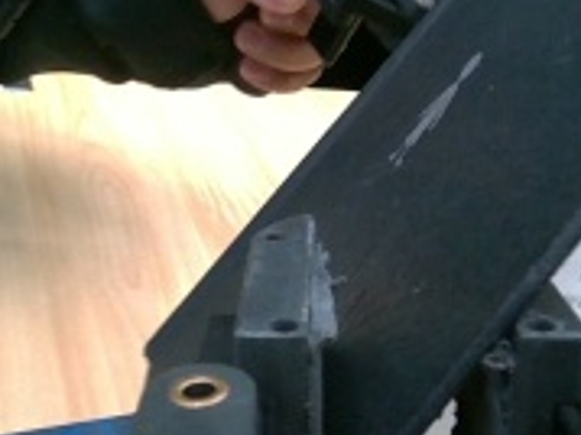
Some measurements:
depth from camera for point x=238, y=215
(in centimetres) Number only. -> 44.6
Taking depth into account, what's the distance between point x=245, y=212 and point x=413, y=326 (centimetres)? Number only. -> 36.9
What is the distance between the camera and point x=488, y=251 (centimetres)? Number only. -> 8.3
How far from the camera would you say point x=413, y=326 is (centimetres)? Number only. -> 8.6
